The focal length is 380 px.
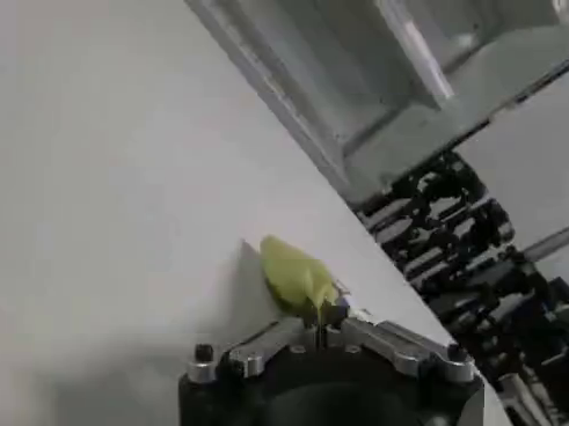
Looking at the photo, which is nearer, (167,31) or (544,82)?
(167,31)

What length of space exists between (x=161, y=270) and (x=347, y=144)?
1.27m

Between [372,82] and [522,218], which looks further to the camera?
[522,218]

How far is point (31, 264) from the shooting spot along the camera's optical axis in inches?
5.51

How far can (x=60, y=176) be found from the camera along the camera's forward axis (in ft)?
0.57

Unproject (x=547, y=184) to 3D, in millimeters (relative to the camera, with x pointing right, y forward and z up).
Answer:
(1201, 1698, 129)

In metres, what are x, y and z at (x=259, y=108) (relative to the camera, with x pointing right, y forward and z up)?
(-0.035, 0.534, 0.145)

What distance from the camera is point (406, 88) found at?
4.318ft

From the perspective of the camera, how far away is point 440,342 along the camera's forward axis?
0.65 metres

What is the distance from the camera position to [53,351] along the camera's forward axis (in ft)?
0.42

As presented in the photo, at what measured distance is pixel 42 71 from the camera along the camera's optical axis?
20.7cm

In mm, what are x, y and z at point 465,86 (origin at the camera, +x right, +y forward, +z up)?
(542, 1129, 380)

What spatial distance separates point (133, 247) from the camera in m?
0.19

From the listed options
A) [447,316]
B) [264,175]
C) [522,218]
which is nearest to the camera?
[264,175]

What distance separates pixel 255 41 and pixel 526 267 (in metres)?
1.26

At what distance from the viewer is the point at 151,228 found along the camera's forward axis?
205 mm

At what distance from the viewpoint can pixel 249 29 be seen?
1205mm

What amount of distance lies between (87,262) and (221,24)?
0.91m

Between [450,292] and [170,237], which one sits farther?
[450,292]

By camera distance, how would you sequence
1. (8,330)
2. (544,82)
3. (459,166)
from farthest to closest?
(459,166)
(544,82)
(8,330)

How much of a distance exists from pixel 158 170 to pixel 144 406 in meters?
0.14

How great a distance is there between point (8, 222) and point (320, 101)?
1299 mm

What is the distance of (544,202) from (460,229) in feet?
2.14
